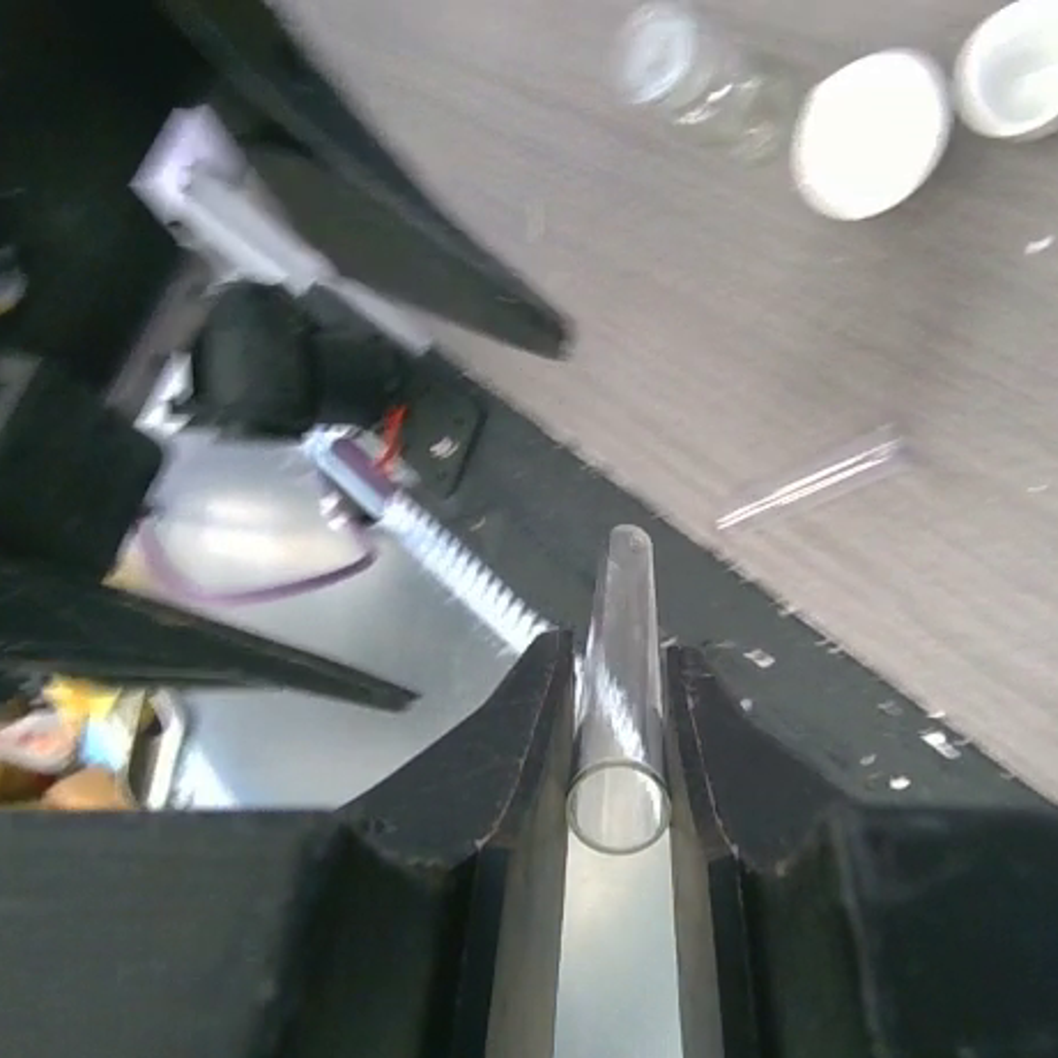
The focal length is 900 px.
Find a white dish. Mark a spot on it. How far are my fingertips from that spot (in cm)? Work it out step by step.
Where the fingertips would meet: at (618, 660), depth ≈ 14.9 cm
White dish: at (875, 125), depth ≈ 37.8 cm
Forward = object depth - fingertip depth = 37.8 - 14.9 = 22.9 cm
Right of the fingertips ≈ 10.4 cm
Down from the fingertips ≈ -19.8 cm
Straight-line distance = √(forward² + right² + down²) = √(22.9² + 10.4² + (-19.8)²) = 32.0 cm
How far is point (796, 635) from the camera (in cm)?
43.8
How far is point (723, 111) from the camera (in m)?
0.393
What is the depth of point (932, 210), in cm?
38.2
